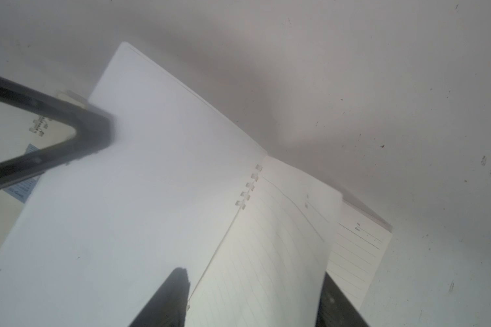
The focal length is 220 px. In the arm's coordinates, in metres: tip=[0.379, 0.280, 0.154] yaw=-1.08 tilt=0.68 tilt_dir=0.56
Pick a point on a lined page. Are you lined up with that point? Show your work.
Lined page: at (361, 242)
Going straight down, the gripper lands at: (235, 234)
Gap right in the image ≈ 0.123 m
Gap up in the image ≈ -0.010 m
Image right, in the arm's axes = (cos(yaw), sin(yaw)) = (cos(-1.08), sin(-1.08)) = (0.471, -0.882)
Image up, in the arm's axes = (-sin(yaw), cos(yaw)) = (0.882, 0.471)
Move = gap right × image right + gap up × image up = 0.123 × (0.471, -0.882) + (-0.010) × (0.882, 0.471) = (0.049, -0.113) m
Goal = tip + move = (0.379, 0.280) + (0.049, -0.113) = (0.428, 0.167) m
Length of the move = √(0.049² + (-0.113)²) = 0.123 m
Lined up (within 0.02 m)? 0.123 ≥ 0.02, so no
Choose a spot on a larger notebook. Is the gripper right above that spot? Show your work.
Larger notebook: at (143, 219)
Going straight down, the gripper lands at: (235, 234)
Gap right in the image ≈ -0.069 m
Gap up in the image ≈ 0.014 m
Image right, in the arm's axes = (cos(yaw), sin(yaw)) = (cos(-1.08), sin(-1.08)) = (0.471, -0.882)
Image up, in the arm's axes = (-sin(yaw), cos(yaw)) = (0.882, 0.471)
Move = gap right × image right + gap up × image up = -0.069 × (0.471, -0.882) + 0.014 × (0.882, 0.471) = (-0.020, 0.067) m
Goal = tip + move = (0.379, 0.280) + (-0.020, 0.067) = (0.359, 0.347) m
Length of the move = √((-0.020)² + 0.067²) = 0.070 m
Lined up (within 0.02 m)? 0.070 ≥ 0.02, so no
